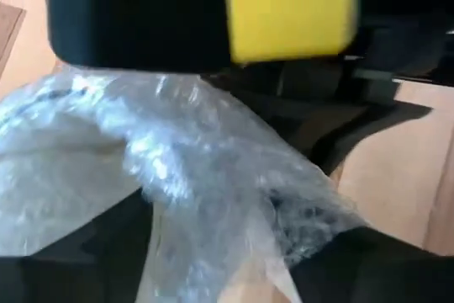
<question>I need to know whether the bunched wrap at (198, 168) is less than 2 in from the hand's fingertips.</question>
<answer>Yep</answer>
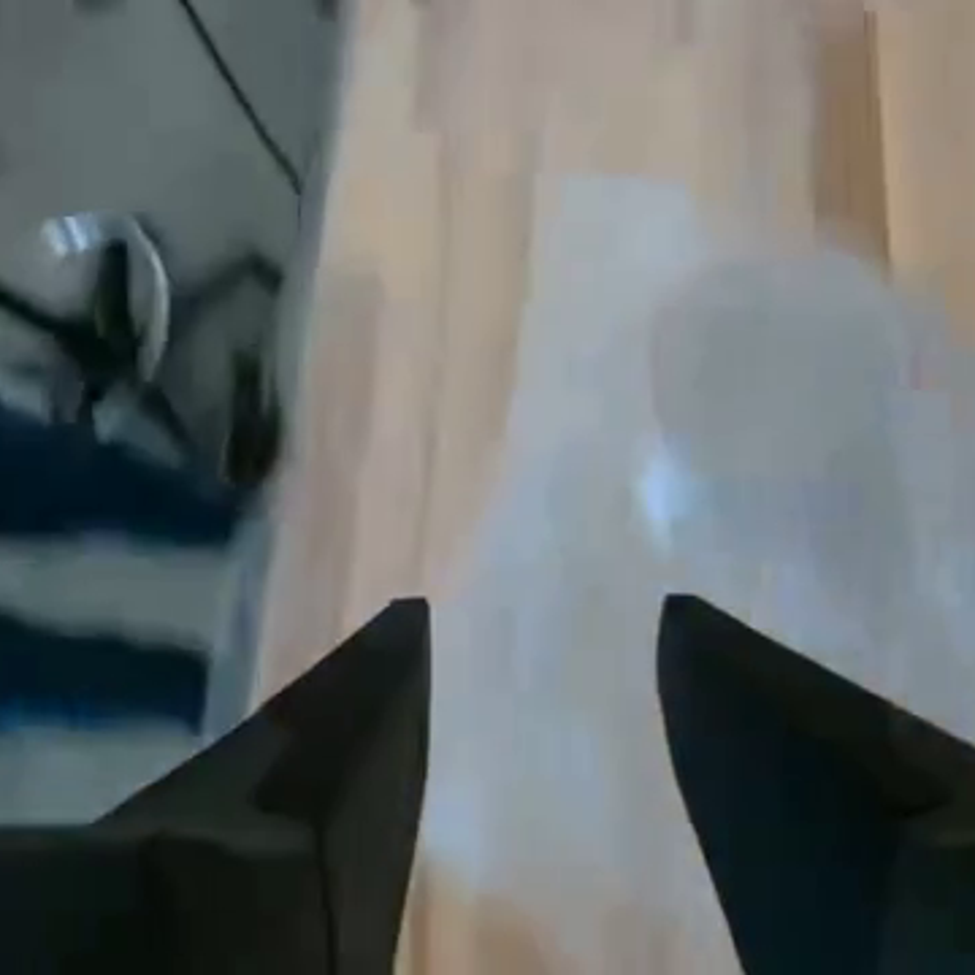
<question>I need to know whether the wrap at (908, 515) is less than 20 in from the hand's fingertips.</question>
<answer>Yep</answer>
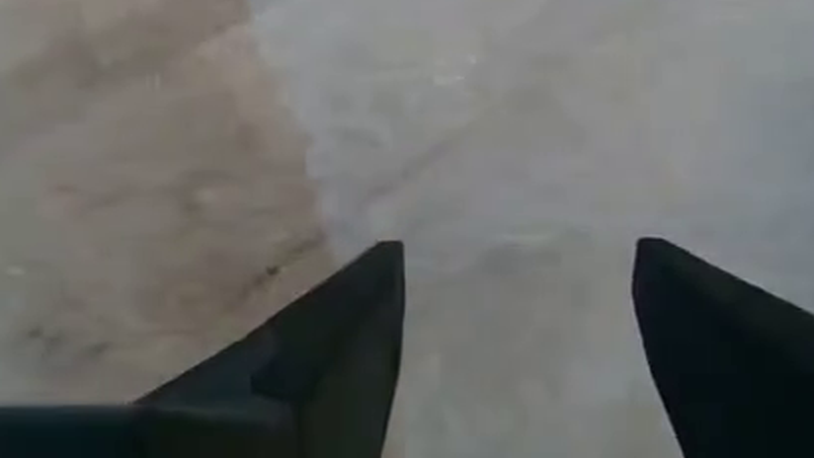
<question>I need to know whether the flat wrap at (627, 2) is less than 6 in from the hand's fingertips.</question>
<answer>Yep</answer>
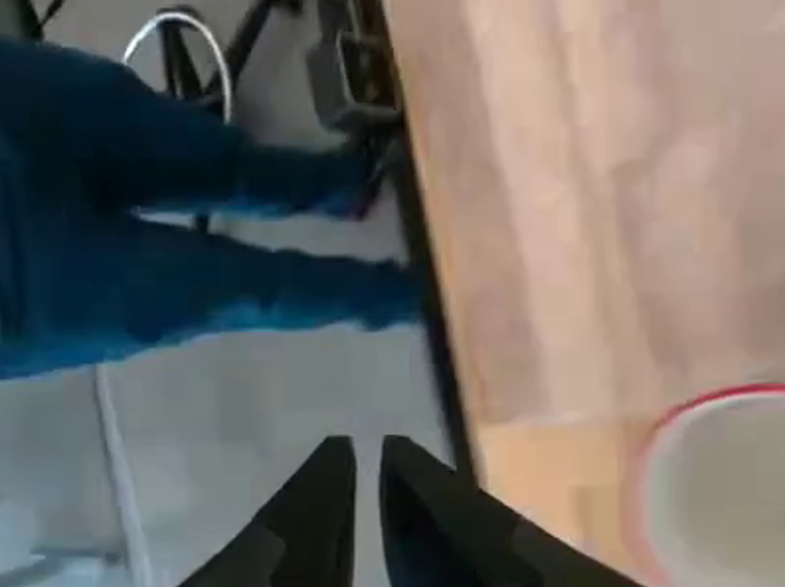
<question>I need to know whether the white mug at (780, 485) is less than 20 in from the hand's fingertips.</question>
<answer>Yep</answer>
